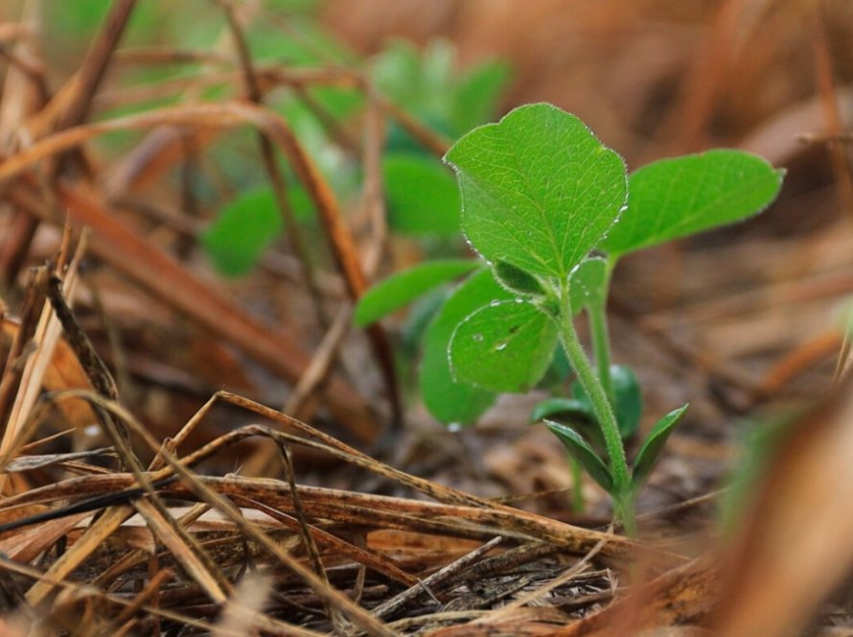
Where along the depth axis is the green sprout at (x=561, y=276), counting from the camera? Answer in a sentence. The distance between the lens and the green sprout at (x=561, y=276) is 0.158 meters.
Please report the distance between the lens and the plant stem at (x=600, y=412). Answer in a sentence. From where the picture was taken, the plant stem at (x=600, y=412) is about 0.156 meters away.
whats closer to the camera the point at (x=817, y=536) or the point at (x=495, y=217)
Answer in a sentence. Of the point at (x=817, y=536) and the point at (x=495, y=217), the camera is closer to the point at (x=817, y=536).
